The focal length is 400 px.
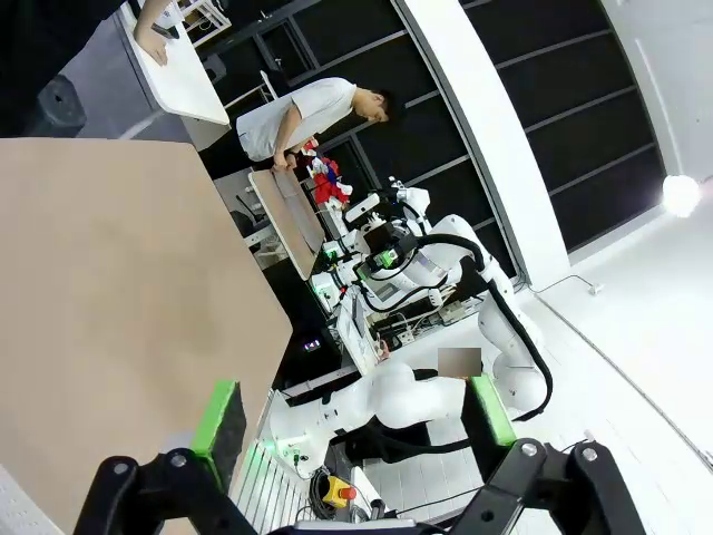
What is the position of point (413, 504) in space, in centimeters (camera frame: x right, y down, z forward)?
(44.2, 174.0, 271.0)

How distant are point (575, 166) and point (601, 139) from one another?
607 millimetres

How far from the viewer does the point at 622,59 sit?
432.9cm

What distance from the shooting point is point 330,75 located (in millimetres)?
4514

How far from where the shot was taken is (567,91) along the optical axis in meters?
4.551

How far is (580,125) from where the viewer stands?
15.473 ft

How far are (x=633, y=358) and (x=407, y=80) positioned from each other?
13.366 feet

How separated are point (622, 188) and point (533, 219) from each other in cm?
165.5

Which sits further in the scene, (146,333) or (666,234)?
(666,234)

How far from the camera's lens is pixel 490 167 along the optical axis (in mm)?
4816

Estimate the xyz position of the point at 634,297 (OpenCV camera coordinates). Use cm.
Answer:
(335.9, 26.1, 405.4)

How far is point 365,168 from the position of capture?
471.1 centimetres

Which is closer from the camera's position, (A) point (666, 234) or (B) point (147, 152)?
(B) point (147, 152)

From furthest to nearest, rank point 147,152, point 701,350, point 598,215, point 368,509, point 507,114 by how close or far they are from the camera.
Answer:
point 598,215
point 507,114
point 701,350
point 368,509
point 147,152

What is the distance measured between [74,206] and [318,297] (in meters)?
1.578

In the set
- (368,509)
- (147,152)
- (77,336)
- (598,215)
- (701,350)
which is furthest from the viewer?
(598,215)

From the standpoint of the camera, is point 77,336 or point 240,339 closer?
point 77,336

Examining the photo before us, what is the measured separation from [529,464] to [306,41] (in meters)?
5.227

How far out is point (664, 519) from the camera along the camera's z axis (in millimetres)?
1797

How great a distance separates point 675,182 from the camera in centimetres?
434.8

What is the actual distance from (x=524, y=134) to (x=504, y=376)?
4.650 m

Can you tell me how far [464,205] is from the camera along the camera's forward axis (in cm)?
504.9

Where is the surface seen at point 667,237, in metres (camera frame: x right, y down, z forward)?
(4.489, -0.538, 4.558)
